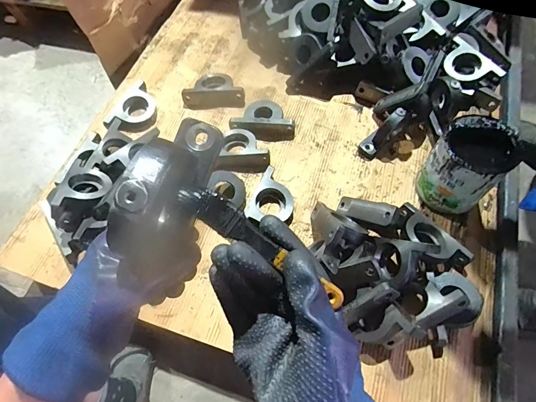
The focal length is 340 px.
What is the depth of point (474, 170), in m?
0.590
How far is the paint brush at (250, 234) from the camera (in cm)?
25.0
